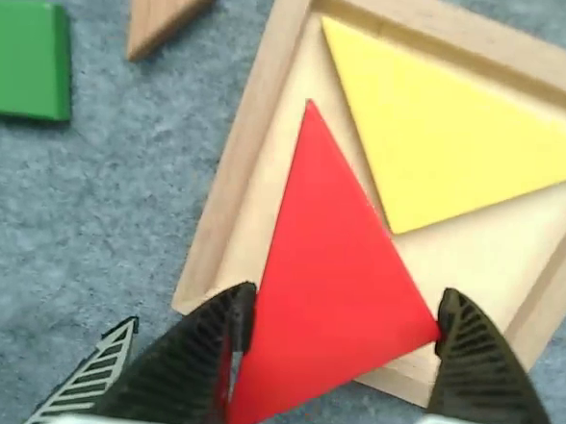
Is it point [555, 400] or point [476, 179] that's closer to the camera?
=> point [476, 179]
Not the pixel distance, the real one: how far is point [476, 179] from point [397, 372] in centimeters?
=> 7.3
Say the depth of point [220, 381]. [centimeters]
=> 9.2
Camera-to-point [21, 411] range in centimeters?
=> 18.4
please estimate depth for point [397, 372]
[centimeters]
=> 15.2
